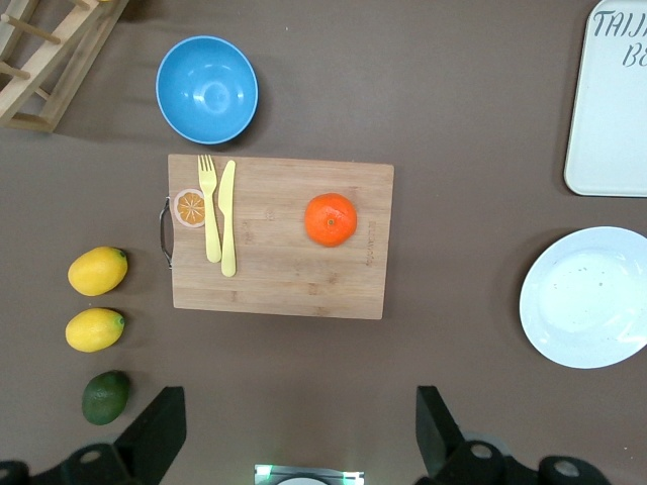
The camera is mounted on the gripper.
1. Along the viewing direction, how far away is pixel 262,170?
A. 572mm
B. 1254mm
A
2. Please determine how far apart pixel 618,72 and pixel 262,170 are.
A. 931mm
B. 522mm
B
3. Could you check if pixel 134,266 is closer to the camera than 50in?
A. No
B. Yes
B
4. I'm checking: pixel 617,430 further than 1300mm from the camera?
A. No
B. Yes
A
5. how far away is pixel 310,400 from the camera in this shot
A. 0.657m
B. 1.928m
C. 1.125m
A
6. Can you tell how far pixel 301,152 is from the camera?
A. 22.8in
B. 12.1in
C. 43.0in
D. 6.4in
A
